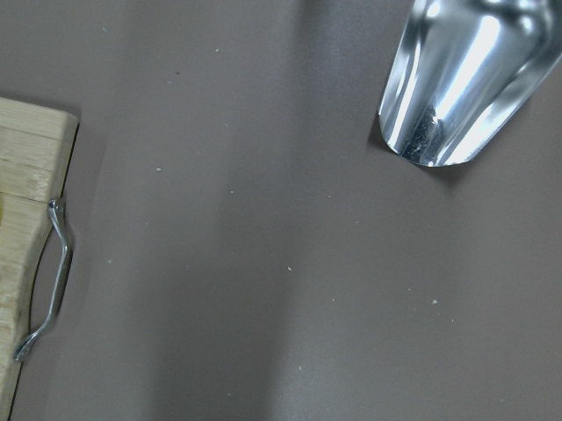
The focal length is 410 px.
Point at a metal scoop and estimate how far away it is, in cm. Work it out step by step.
Pixel: (457, 78)
Edge pixels: (386, 83), (539, 83)
Span in the image = 539 − 386 = 153 px
Physical span ≈ 9.7 cm
Depth = focal length × physical span / span in the image = 410 × 9.7 / 153 = 26.0 cm
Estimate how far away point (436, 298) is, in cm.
28.6
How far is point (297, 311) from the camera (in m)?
0.290
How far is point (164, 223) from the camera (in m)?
0.296
